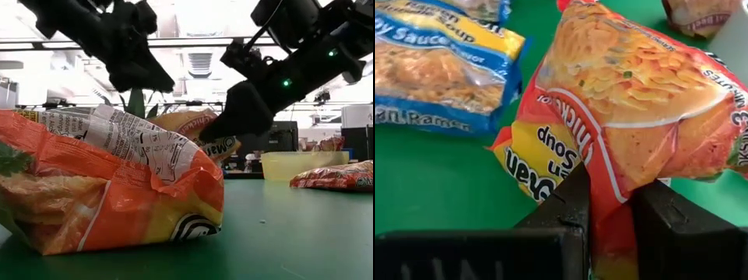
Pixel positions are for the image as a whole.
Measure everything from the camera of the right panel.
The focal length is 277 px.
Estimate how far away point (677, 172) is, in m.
0.085
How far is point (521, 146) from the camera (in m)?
0.133
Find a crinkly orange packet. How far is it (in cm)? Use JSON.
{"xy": [654, 114], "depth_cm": 8.1}
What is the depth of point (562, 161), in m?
0.117
